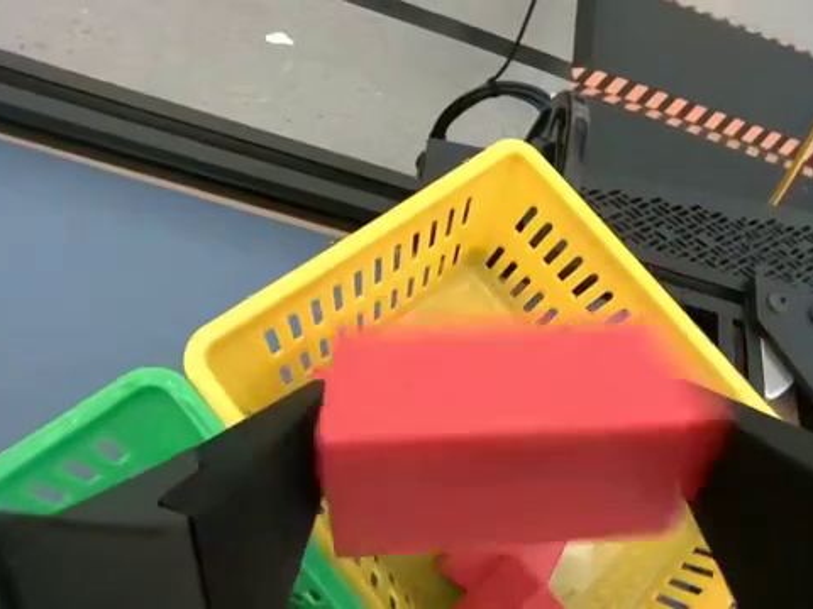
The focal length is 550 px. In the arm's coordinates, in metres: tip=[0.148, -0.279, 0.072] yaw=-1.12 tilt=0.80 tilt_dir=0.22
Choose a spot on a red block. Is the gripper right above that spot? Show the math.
Red block: pixel (512, 433)
Spot straight below the gripper: (497, 401)
Error right in the picture ≈ -0.007 m (measured in the arm's xy plane; from this camera angle, the point appears right of the landing spot)
Error up in the picture ≈ -0.011 m
Picture right, in the arm's axes = (cos(yaw), sin(yaw)) = (cos(-1.12), sin(-1.12)) = (0.436, -0.900)
Picture up, in the arm's axes = (-sin(yaw), cos(yaw)) = (0.900, 0.436)
Move = error right · picture right + error up · picture up = -0.007 · (0.436, -0.900) + (-0.011) · (0.900, 0.436) = (-0.013, 0.002) m
Goal = tip + move = (0.148, -0.279) + (-0.013, 0.002) = (0.135, -0.277) m
Distance to move = √((-0.013)² + 0.002²) = 0.013 m
Lined up (within 0.02 m)? 0.013 < 0.02, so yes
